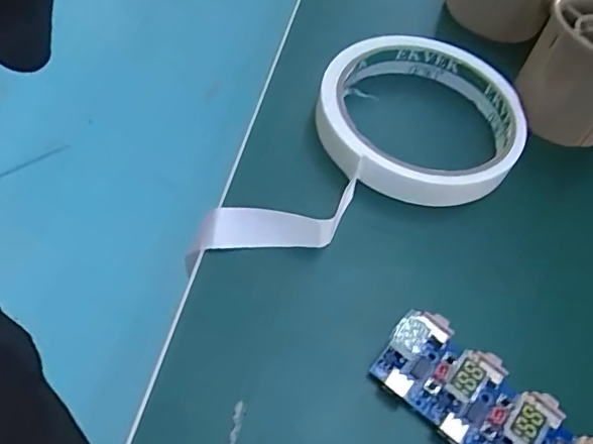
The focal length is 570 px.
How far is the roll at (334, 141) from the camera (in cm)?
24.2
